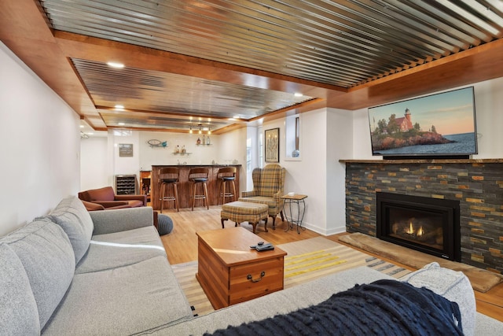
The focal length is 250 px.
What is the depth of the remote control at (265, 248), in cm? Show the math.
Edge pixels: (255, 248), (274, 247)
True size parallel to the image plane ≈ 16.7 cm
Apparent size = √((274 - 255)² + (248 - 247)²) = 19 px
Distance from the camera = focal length · true size / apparent size = 250 · 16.7 / 19 = 219.7 cm
